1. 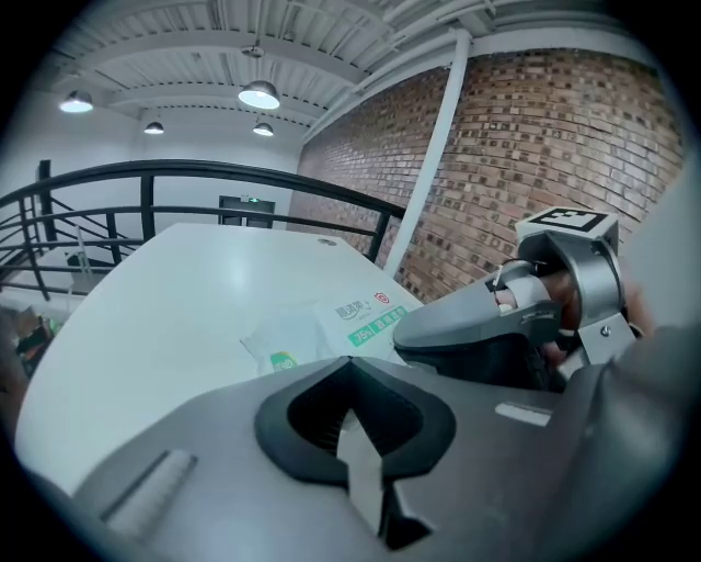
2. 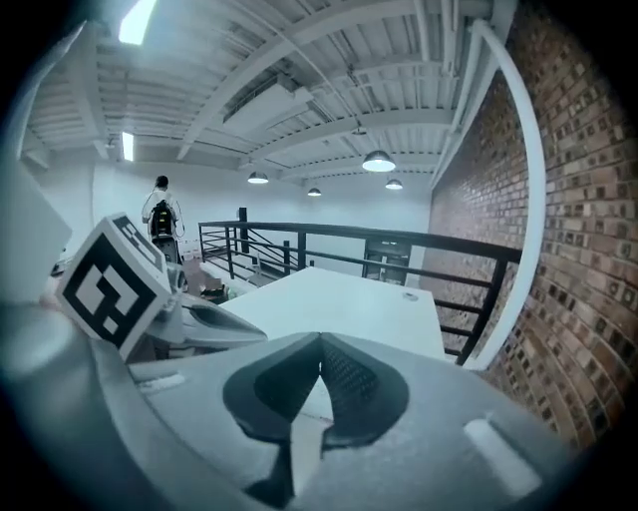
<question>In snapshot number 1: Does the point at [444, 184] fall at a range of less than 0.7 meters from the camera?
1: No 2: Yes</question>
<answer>1</answer>
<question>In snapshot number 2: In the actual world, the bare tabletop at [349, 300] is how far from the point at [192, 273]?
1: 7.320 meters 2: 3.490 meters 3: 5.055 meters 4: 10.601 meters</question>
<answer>2</answer>
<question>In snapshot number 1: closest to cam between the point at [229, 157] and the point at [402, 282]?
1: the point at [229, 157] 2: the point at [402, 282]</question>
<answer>2</answer>
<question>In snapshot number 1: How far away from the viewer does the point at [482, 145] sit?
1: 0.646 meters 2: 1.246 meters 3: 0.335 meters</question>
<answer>1</answer>
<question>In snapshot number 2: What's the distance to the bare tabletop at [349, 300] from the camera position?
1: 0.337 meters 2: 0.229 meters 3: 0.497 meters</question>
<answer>3</answer>
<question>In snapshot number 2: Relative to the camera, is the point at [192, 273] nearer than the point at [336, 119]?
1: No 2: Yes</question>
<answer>1</answer>
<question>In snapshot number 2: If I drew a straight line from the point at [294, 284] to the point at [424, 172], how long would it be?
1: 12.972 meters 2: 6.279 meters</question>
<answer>2</answer>
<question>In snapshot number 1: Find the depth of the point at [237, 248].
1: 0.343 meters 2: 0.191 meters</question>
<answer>1</answer>
